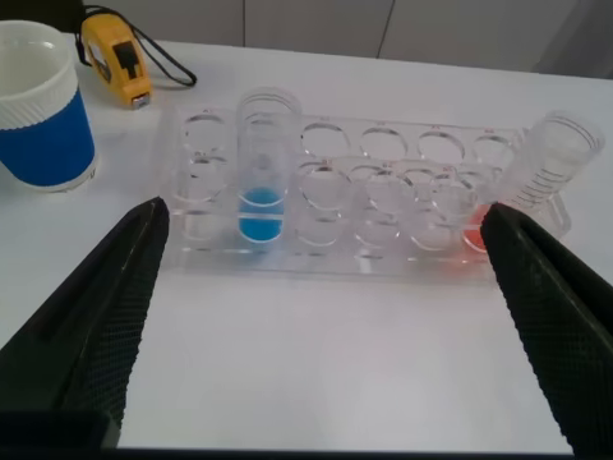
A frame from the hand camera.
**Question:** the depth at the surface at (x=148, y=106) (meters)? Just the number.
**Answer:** 0.35

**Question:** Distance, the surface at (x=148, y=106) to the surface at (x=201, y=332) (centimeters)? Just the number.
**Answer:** 21

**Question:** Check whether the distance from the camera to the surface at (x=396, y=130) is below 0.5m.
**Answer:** yes

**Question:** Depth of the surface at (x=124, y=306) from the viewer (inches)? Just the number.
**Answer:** 3

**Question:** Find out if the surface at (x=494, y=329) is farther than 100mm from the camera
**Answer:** yes

